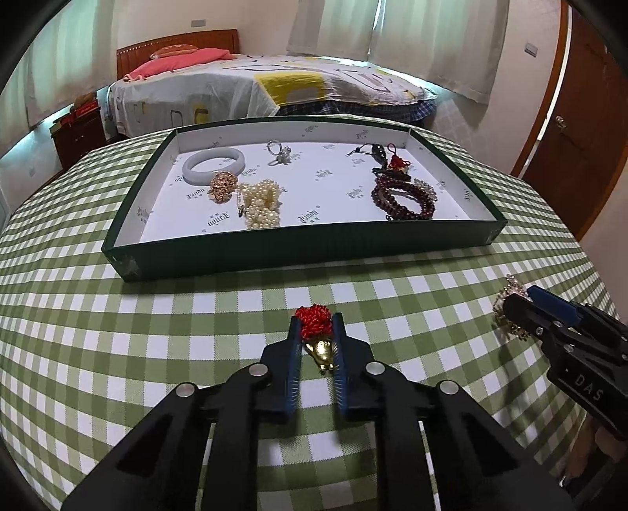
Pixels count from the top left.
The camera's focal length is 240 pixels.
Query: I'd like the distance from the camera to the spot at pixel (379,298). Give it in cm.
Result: 15.0 centimeters, roughly.
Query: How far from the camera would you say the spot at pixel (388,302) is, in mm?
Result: That's 149 millimeters.
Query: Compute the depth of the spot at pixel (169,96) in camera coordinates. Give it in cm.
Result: Somewhere near 56.0 centimeters.
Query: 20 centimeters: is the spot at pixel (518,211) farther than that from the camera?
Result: yes
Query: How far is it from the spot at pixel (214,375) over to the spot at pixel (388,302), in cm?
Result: About 11.2 centimeters apart.
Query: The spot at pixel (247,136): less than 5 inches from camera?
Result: no
